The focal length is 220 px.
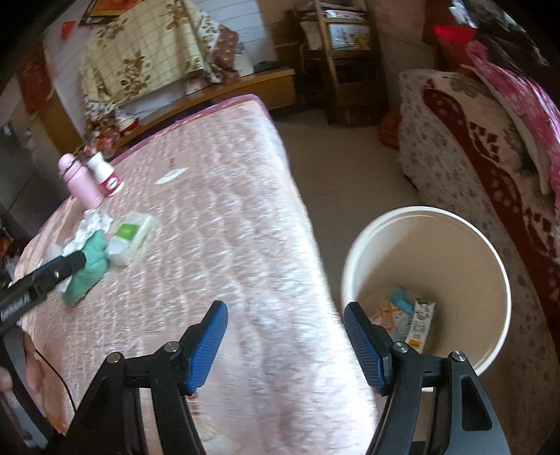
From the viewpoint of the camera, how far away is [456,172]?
0.435 metres

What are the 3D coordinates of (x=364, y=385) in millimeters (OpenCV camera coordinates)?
(60, 104, 127)

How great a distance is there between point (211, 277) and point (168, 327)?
0.065 metres

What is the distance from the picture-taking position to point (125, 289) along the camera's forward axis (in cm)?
20.3

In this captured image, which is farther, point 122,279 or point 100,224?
point 100,224

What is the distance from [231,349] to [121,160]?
72.8 cm

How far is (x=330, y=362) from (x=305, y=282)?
0.066 metres

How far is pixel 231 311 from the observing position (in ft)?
0.543

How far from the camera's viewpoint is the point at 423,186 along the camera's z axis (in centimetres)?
66.8

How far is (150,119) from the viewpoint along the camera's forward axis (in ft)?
3.607

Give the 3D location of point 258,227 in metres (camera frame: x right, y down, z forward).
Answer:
(-0.025, -0.018, 0.212)

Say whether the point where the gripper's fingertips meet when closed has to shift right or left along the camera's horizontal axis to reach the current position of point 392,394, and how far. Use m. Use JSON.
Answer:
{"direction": "right", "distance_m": 0.033}

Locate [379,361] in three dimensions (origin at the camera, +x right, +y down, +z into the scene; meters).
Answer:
(0.036, 0.043, 0.067)

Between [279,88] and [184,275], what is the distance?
1.370 m

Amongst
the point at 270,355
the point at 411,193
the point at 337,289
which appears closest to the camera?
the point at 270,355

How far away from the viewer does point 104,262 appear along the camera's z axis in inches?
8.76

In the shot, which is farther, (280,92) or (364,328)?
(280,92)

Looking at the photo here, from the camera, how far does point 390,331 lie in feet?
1.270

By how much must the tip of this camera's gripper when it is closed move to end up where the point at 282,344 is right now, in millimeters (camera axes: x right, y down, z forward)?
(-2, 34, 14)

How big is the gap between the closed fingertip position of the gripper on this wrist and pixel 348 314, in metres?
0.040

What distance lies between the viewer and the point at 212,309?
10.5 centimetres

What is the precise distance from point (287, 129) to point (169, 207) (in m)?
1.253

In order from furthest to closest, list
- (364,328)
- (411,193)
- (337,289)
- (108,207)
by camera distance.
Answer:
(411,193) → (337,289) → (108,207) → (364,328)

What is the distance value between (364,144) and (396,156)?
7.76 inches

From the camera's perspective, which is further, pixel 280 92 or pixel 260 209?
pixel 280 92

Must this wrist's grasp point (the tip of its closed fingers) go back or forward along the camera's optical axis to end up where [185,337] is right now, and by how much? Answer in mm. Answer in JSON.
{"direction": "back", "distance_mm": 49}

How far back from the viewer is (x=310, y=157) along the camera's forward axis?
1.049m
